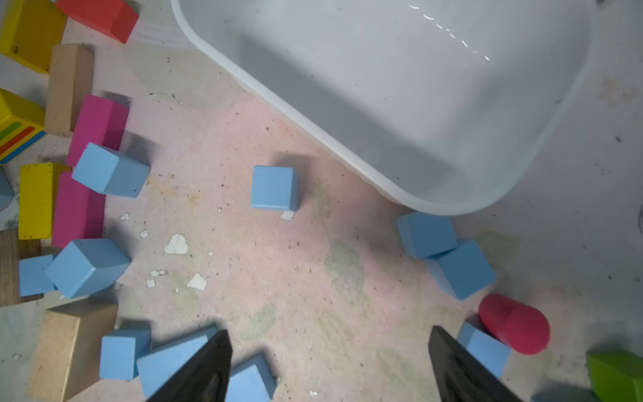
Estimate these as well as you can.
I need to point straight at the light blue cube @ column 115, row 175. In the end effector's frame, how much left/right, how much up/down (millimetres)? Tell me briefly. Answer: Move 166 mm to the left and 31 mm up.
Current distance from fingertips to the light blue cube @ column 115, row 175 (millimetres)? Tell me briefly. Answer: About 199 mm from the light blue cube @ column 115, row 175.
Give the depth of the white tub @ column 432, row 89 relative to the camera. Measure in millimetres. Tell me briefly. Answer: Roughly 194 mm.
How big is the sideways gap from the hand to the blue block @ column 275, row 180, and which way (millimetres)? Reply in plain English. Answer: For the blue block @ column 275, row 180: 38 mm to the left.
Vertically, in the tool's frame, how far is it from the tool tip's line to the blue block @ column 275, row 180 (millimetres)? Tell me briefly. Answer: About 30 mm up.
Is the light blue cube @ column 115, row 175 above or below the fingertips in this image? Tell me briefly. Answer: The light blue cube @ column 115, row 175 appears above the fingertips in the image.
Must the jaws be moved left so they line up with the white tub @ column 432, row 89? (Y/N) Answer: N
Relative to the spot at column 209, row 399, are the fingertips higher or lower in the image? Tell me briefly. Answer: In the image, the fingertips appear higher than the spot at column 209, row 399.
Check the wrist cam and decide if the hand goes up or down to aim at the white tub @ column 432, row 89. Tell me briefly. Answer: Up, as the camera sees it.
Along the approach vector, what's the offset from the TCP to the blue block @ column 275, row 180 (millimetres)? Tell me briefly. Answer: About 95 mm.
